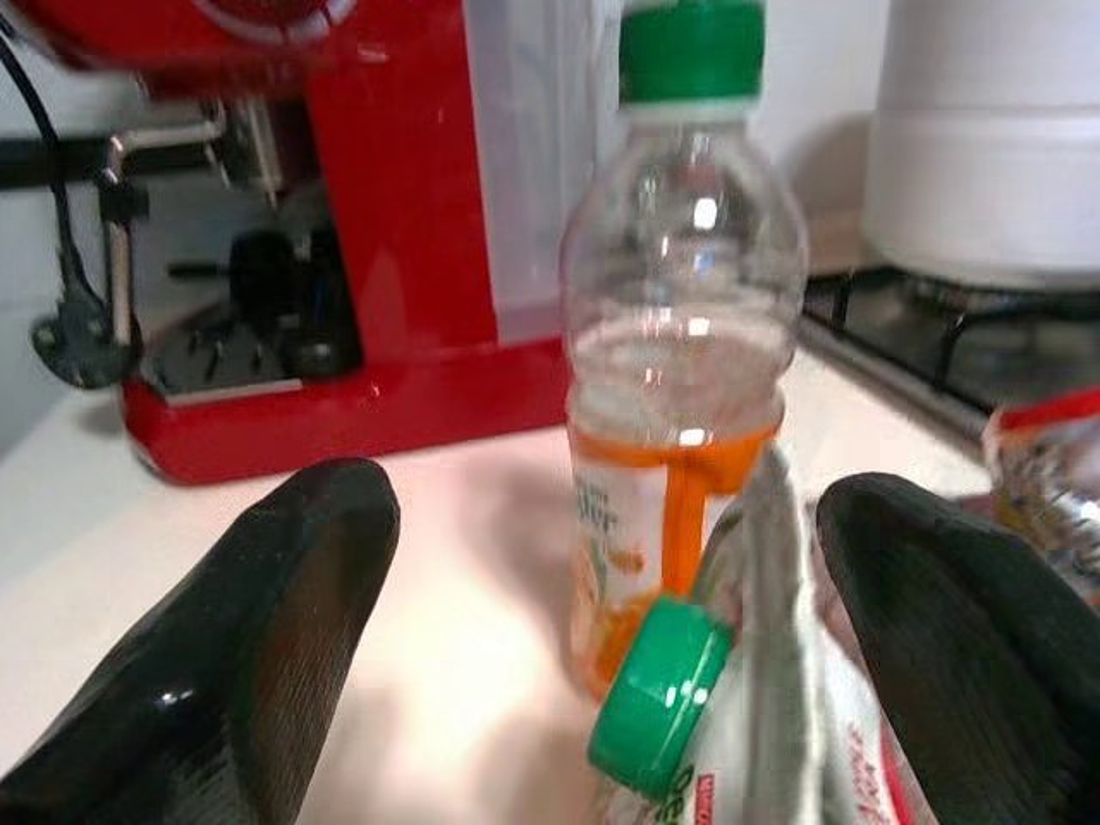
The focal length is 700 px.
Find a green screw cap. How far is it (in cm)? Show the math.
Location: (671, 671)
Edges: (621, 782), (698, 607)
Size in the image = sqrt((698 - 621)^2 + (782 - 607)^2) = 191 px
True size ≈ 2.8 cm
Distance from the camera = focal length * true size / size in the image = 700 * 2.8 / 191 = 10.3 cm
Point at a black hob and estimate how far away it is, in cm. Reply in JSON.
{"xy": [965, 353], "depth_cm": 38.1}
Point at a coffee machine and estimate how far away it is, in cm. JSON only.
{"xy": [391, 330], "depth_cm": 32.4}
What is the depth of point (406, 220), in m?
0.302
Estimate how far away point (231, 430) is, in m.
0.317
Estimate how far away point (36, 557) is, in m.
0.288
